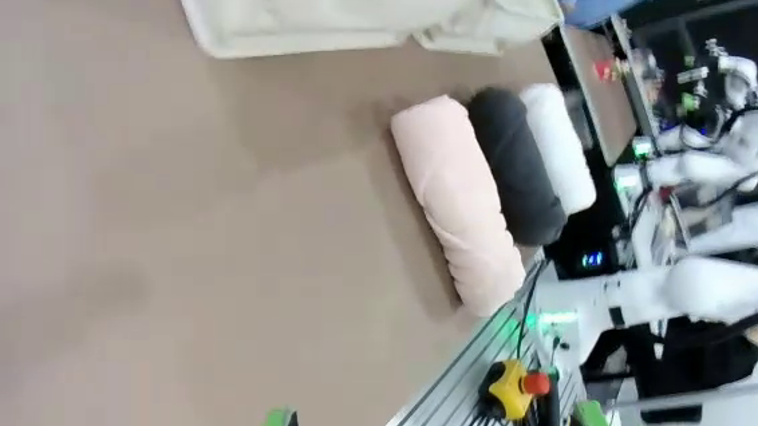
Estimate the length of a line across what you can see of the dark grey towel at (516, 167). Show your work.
True size: about 21.3 cm
Edge pixels: (487, 89), (545, 244)
Size in pixels = sqrt((545 - 487)^2 + (244 - 89)^2) = 165 px
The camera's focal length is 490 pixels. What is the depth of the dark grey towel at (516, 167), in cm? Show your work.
Depth = focal length * true size / size in pixels = 490 * 21.3 / 165 = 63.3 cm
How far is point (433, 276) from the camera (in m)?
0.486
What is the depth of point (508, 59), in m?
0.778
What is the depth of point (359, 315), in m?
0.392
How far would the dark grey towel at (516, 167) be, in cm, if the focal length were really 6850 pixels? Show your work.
Depth = focal length * true size / size in pixels = 6850 * 21.3 / 165 = 884.3 cm
